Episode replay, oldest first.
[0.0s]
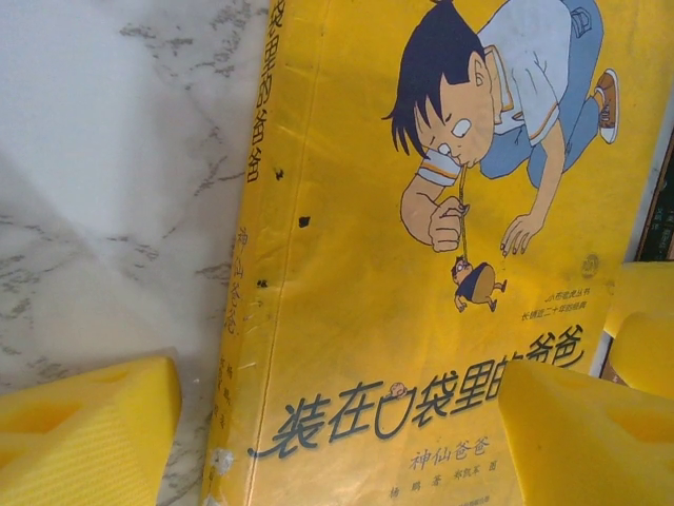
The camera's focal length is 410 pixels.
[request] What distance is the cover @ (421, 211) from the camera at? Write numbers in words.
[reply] one hundred three millimetres
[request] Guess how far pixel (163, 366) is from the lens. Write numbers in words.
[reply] eighty-seven millimetres
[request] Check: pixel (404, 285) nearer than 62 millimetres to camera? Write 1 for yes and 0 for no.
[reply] 0
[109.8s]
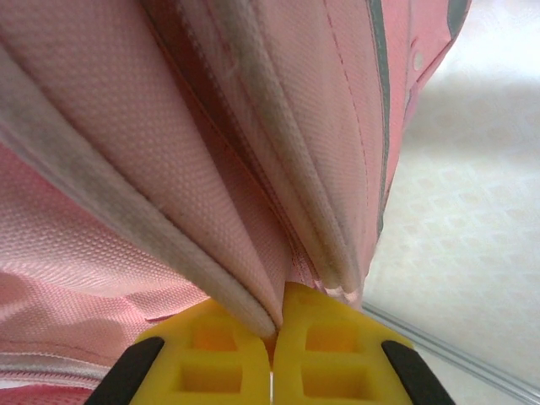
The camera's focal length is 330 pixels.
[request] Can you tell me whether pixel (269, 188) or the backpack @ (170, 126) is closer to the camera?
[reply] the backpack @ (170, 126)
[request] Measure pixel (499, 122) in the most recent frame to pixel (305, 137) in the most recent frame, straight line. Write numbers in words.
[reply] four hundred ninety-four millimetres
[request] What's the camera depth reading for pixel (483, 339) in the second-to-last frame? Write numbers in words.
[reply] one hundred twenty-six millimetres
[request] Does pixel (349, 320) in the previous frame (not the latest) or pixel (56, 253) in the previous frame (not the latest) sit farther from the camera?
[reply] pixel (349, 320) in the previous frame (not the latest)
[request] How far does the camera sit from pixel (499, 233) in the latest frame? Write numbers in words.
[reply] five hundred forty-five millimetres
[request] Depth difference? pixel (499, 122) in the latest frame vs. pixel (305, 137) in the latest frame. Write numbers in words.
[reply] three hundred seventy-eight millimetres
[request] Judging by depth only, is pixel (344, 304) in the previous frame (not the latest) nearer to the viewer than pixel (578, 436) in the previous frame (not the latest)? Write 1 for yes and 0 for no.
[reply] 0
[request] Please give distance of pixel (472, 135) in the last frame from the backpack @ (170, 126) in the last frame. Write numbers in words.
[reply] five hundred thirty-two millimetres
